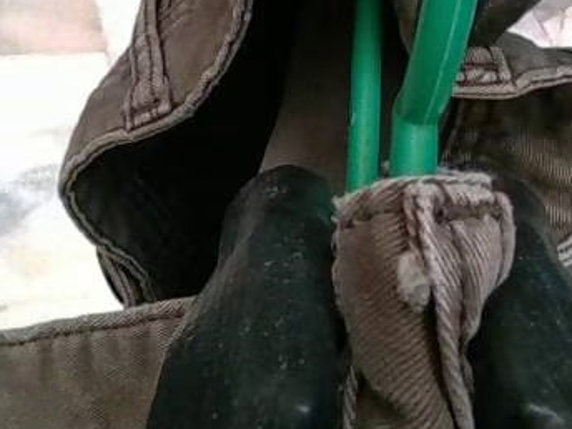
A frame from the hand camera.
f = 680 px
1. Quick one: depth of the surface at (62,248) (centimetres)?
80.1
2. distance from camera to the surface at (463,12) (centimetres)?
7.1
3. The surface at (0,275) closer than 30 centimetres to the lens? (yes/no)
No
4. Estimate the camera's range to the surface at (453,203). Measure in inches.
2.4
